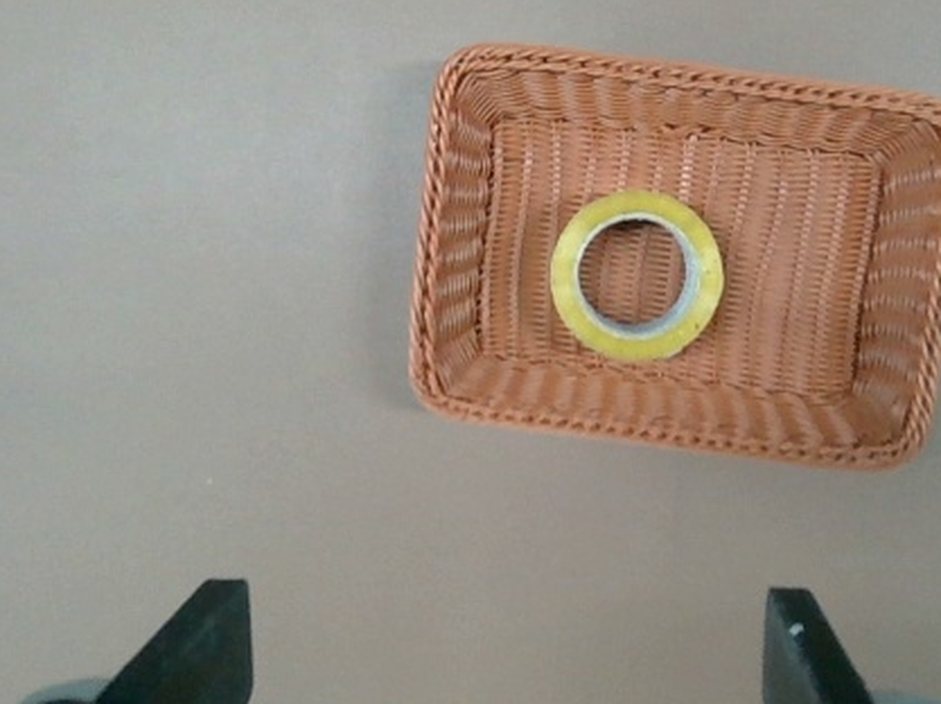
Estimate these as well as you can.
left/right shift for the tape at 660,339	7.5 centimetres right
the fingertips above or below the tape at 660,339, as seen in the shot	below
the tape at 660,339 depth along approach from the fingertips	43.7 centimetres
